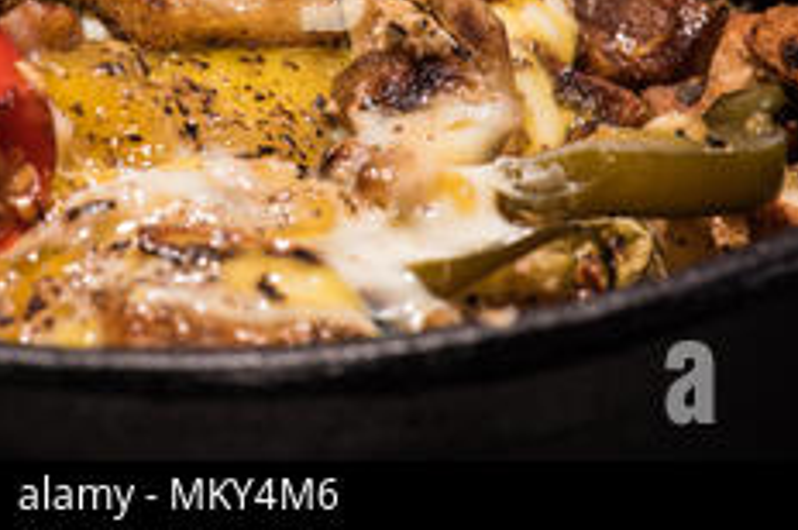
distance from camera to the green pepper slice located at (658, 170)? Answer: 281 millimeters
